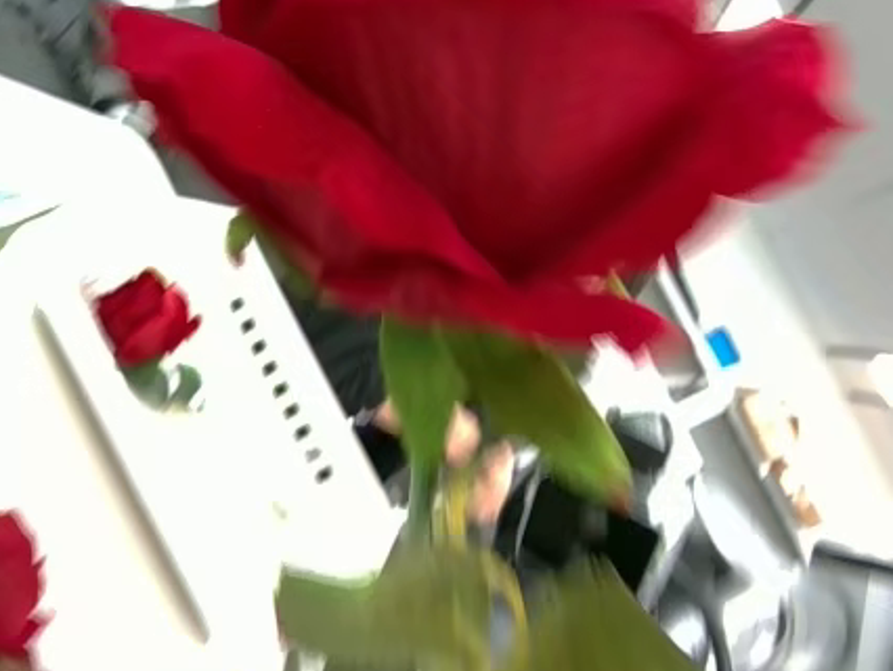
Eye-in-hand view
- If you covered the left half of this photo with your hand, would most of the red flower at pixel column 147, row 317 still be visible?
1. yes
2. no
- 2. no
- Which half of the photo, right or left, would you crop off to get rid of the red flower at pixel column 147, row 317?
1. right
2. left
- 2. left
